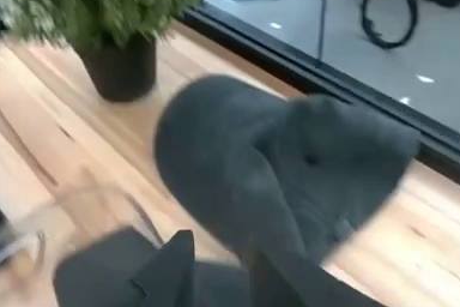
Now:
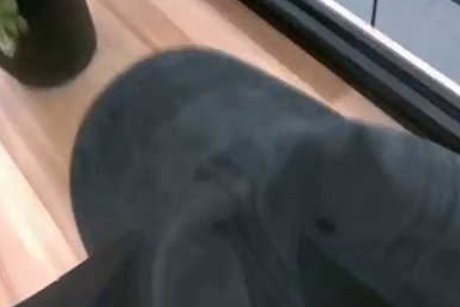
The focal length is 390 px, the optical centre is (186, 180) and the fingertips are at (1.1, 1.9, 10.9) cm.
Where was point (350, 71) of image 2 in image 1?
[311, 89]
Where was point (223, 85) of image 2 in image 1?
[248, 89]
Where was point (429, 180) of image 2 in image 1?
[365, 123]
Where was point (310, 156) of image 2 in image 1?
[304, 112]
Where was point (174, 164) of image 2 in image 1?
[230, 121]
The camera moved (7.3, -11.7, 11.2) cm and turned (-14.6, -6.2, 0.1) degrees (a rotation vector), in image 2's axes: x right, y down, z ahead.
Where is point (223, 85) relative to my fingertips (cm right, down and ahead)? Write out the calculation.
Match in image 1: (248, 89)
Lens distortion: small
Without the rotation = (248, 89) rotated by (14.6, 6.2, -0.1) degrees = (301, -29)
Parallax in y = -29 − 85 = -114 px
Pixels from centre = -29 − 180 = -209 px
Depth = (focal length × move down − pixels from centre × move ahead) ÷ parallax = (390 × (-11.7) − (-209) × 11.2) ÷ (-114) = (-4563 − (-2340.8)) ÷ (-114) = -2222.2 ÷ (-114) = 19.5 cm
Right of the camera = (x − centre x) × depth ÷ focal length = (223 − 186) × 19.5 ÷ 390 = 1.9 cm
Down from the camera = (y − centre y) × depth ÷ focal length = (85 − 180) × 19.5 ÷ 390 = -4.8 cm
Offset = (right, down, depth) − fingertips = (1.9, -4.8, 19.5) − (1.1, 1.9, 10.9) = (0.8, -6.7, 8.6) cm
Between the fingers? no
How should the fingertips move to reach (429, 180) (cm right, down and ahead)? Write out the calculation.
Match in image 1: (365, 123)
Lens distortion: small
Without the rotation = (365, 123) rotated by (14.6, 6.2, -0.1) degrees = (436, 7)
Parallax in y = 7 − 180 = -173 px
Pixels from centre = 7 − 180 = -173 px
Depth = (focal length × move down − pixels from centre × move ahead) ÷ parallax = (390 × (-11.7) − (-173) × 11.2) ÷ (-173) = (-4563 − (-1937.6)) ÷ (-173) = -2625.4 ÷ (-173) = 15.2 cm
Right of the camera = (x − centre x) × depth ÷ focal length = (429 − 186) × 15.2 ÷ 390 = 9.5 cm
Down from the camera = (y − centre y) × depth ÷ focal length = (180 − 180) × 15.2 ÷ 390 = 0.0 cm
Offset = (right, down, depth) − fingertips = (9.5, 0.0, 15.2) − (1.1, 1.9, 10.9) = (8.4, -1.9, 4.3) cm
Between the fingers? no
